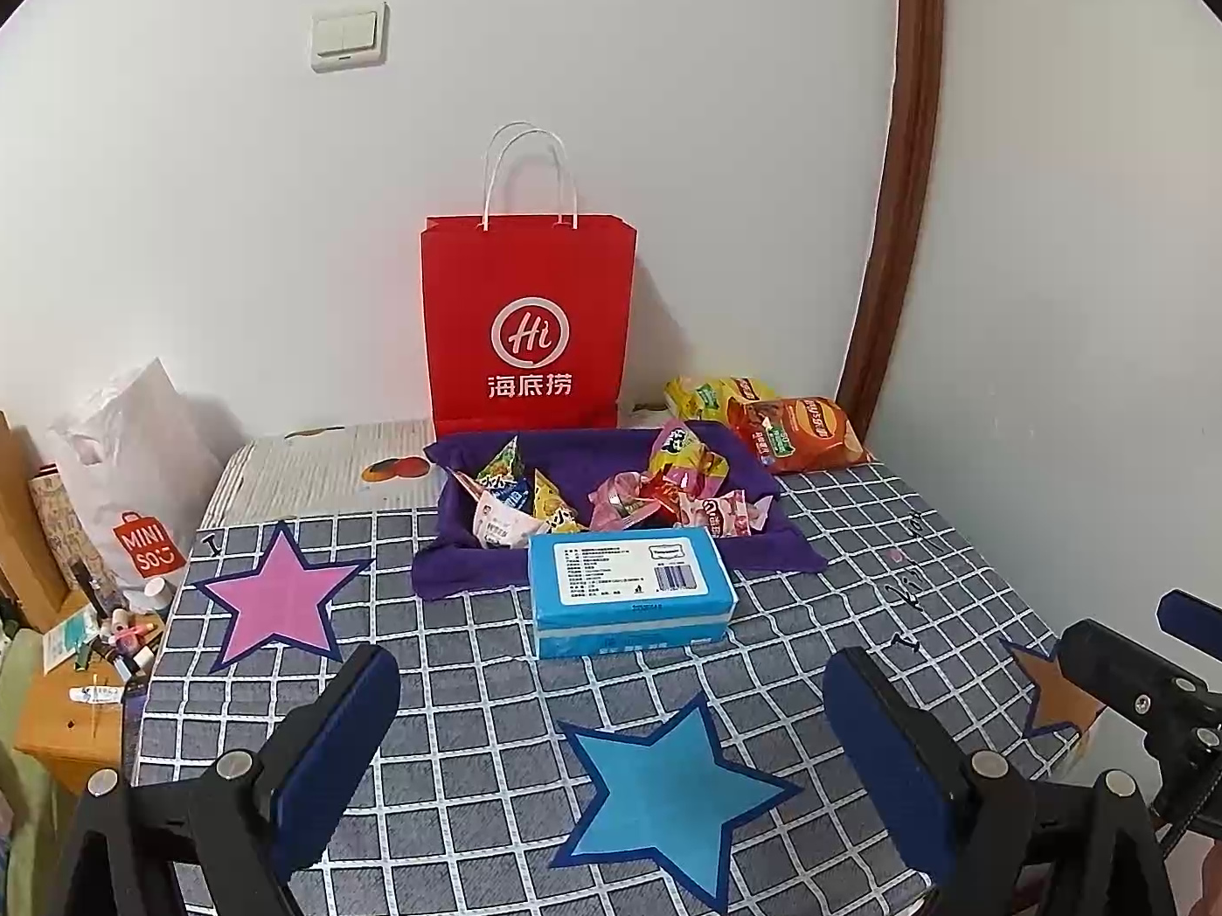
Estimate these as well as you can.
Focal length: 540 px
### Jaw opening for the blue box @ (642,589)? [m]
0.099

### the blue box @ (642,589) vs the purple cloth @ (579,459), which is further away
purple cloth

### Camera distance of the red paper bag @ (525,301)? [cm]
53.4

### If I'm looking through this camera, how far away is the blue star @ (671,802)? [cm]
31.8

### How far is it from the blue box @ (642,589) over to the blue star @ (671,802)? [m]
0.161

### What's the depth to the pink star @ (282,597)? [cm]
42.5

